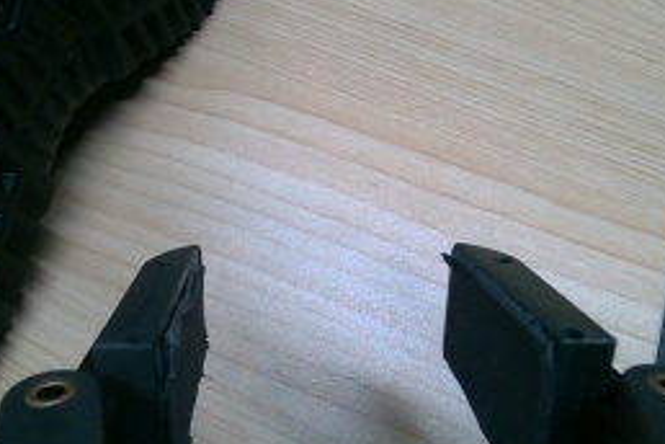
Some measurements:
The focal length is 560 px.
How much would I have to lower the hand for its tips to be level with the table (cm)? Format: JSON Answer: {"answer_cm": 2.4}
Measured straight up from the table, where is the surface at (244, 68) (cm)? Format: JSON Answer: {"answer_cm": 0.0}
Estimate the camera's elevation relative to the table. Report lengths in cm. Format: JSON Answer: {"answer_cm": 12.5}
